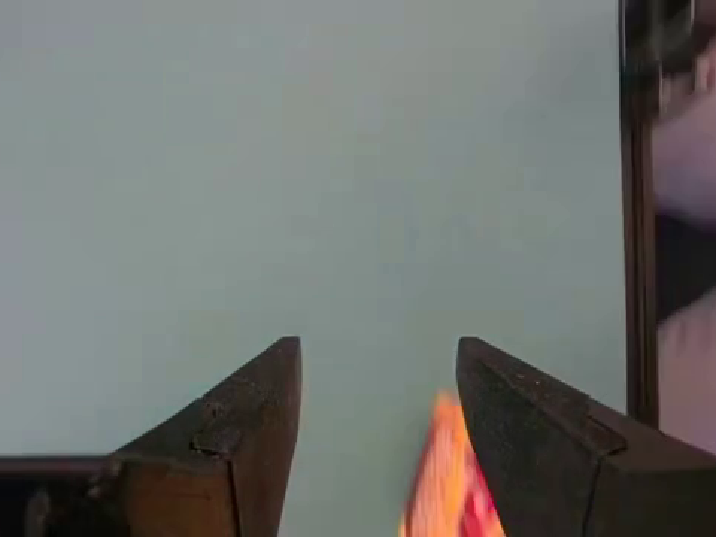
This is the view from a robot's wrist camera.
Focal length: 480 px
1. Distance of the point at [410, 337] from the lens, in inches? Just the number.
10
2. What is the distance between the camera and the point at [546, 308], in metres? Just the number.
0.26
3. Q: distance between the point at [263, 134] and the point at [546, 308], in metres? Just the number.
0.18
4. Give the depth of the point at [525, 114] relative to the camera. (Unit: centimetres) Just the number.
27
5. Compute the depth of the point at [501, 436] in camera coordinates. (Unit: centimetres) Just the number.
8
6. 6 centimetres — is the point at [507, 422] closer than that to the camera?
No.
